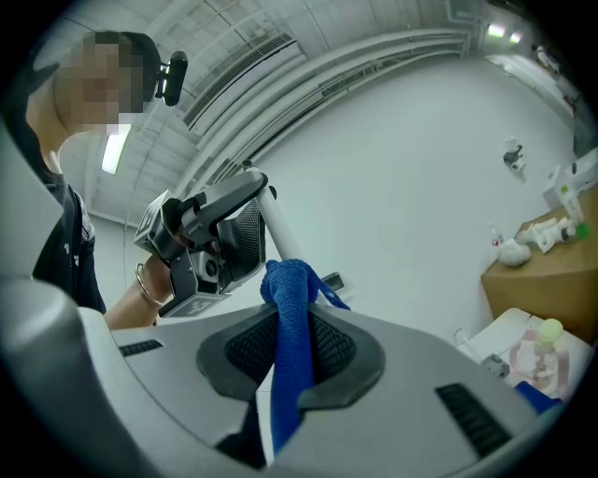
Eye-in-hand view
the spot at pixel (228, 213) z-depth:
14.1 cm
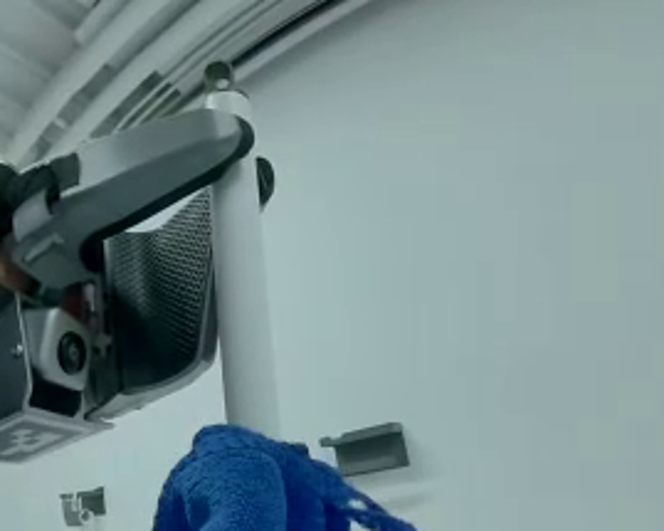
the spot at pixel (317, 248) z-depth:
112.1 cm
